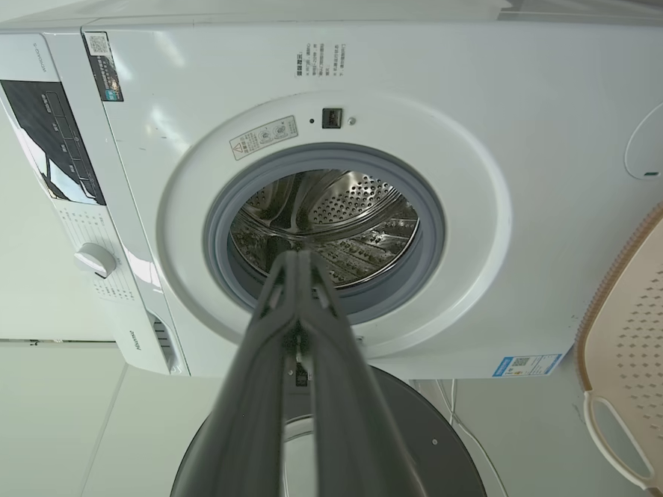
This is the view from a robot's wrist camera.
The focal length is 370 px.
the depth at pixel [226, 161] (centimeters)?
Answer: 43.2 cm
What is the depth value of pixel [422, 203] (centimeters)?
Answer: 49.4 cm
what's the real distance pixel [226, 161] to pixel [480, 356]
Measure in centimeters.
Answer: 56.6 cm
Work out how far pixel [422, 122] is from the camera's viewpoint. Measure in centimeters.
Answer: 42.1 cm
